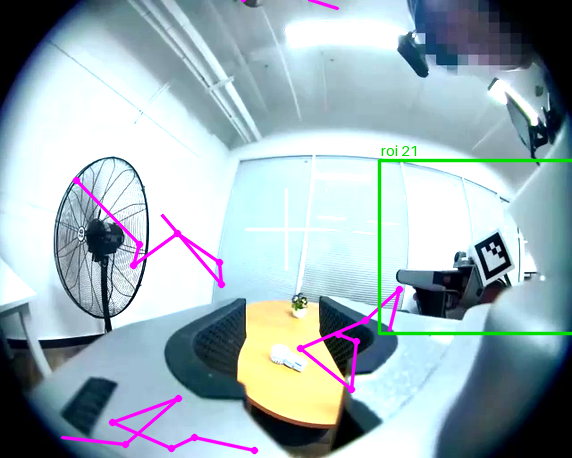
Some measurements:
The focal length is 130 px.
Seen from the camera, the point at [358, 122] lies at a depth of 5.0 ft.
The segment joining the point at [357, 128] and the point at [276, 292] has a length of 7.9 ft.
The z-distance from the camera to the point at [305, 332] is 2.1 ft.
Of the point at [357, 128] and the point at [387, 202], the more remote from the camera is the point at [357, 128].
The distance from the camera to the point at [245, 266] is 5.1 ft.
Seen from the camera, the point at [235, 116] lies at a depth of 4.9 ft.
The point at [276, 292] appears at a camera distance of 4.6 ft.
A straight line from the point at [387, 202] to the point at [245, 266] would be 5.8 ft long.
